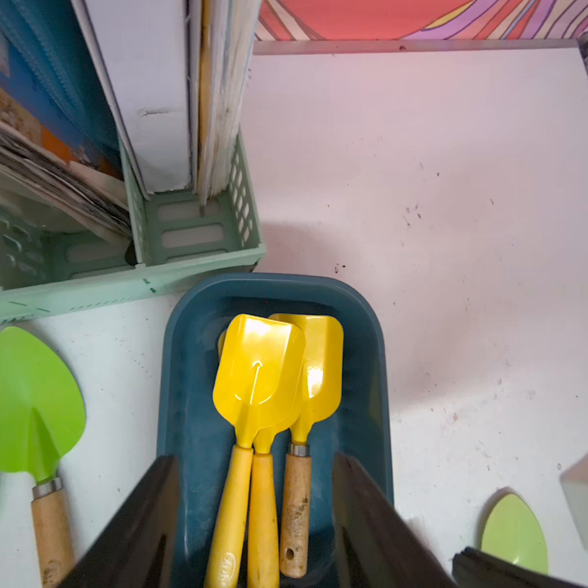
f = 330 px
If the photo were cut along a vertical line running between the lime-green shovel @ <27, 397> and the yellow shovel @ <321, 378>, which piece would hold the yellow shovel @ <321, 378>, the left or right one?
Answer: Right.
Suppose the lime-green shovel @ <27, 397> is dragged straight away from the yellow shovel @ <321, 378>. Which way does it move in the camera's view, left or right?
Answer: Left.
